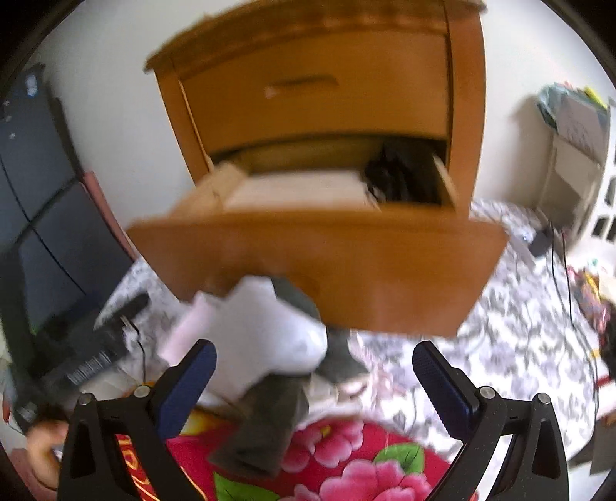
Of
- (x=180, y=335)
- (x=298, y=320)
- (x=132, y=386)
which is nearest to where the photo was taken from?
(x=298, y=320)

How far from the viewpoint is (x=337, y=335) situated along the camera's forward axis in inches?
9.43

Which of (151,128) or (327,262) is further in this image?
(151,128)

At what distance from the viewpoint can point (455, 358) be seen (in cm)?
30.7

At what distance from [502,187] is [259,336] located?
2.638 feet

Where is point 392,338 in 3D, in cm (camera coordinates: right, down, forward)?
(12.9, 10.9, 35.5)

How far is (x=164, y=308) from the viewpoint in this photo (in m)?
0.482

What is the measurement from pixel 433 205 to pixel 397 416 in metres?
0.287

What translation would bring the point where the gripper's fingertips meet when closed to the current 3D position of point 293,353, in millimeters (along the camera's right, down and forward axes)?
(-15, 24, 38)

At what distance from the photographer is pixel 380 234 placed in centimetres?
14.7

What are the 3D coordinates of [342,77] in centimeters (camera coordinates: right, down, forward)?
(3.8, -23.9, 21.7)

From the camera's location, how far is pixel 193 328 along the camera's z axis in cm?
21.0

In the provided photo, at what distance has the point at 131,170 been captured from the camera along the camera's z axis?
883 mm

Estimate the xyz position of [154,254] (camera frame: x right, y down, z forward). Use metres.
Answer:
(-0.190, -0.020, 0.239)

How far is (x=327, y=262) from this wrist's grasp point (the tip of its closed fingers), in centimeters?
6.6

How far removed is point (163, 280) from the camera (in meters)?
0.285

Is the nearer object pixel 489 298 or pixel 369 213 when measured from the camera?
pixel 369 213

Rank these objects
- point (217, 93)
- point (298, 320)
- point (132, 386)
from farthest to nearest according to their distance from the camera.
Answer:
point (132, 386) → point (217, 93) → point (298, 320)

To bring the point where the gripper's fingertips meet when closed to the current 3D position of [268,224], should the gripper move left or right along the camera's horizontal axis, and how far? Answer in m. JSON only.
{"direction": "left", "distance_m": 0.032}

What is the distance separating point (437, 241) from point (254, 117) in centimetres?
29.8

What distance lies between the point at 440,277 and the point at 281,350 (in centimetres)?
13.0

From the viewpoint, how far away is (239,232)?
178 mm

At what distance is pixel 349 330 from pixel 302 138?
0.349m

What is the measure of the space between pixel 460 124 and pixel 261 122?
272 millimetres

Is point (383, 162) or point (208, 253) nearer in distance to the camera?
point (208, 253)

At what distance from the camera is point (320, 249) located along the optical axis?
17.0 cm

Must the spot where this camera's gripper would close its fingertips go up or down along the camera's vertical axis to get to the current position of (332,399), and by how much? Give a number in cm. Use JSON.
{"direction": "down", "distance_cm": 7.1}
